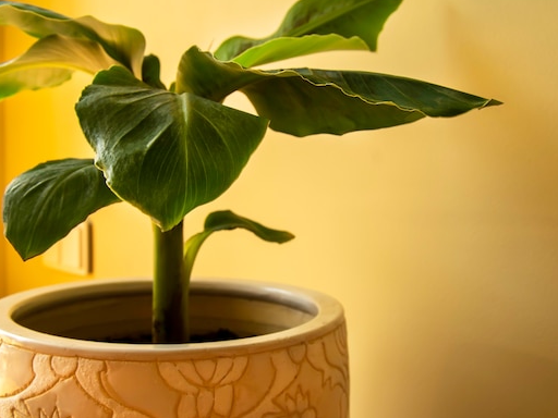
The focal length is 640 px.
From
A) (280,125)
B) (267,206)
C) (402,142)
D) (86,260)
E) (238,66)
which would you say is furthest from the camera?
(86,260)

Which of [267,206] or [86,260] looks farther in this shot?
[86,260]

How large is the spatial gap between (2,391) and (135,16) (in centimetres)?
69

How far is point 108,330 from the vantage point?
1.97 ft

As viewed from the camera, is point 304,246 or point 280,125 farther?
point 304,246

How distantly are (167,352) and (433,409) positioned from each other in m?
0.35

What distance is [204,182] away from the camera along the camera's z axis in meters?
0.35

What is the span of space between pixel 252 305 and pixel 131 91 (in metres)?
0.27

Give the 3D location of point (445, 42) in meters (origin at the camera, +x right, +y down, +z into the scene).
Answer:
(0.16, -0.16, 0.62)

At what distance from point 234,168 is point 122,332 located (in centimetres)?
31

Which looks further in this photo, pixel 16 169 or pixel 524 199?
pixel 16 169

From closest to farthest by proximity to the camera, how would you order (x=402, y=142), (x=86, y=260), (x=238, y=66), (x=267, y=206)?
(x=238, y=66)
(x=402, y=142)
(x=267, y=206)
(x=86, y=260)

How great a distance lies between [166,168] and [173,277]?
0.18 metres

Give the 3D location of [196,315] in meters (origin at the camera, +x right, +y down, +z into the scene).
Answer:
(-0.08, 0.10, 0.62)

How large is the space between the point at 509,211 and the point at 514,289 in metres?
0.07

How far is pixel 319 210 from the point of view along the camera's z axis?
0.74m

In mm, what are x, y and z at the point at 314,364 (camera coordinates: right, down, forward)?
(25, 109, 448)

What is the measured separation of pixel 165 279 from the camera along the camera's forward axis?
515 mm

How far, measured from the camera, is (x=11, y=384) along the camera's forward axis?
0.42m

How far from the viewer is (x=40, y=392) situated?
0.41m

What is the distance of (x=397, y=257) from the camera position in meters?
0.67

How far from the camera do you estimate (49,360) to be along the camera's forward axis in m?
0.41

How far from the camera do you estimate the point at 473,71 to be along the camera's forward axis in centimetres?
60
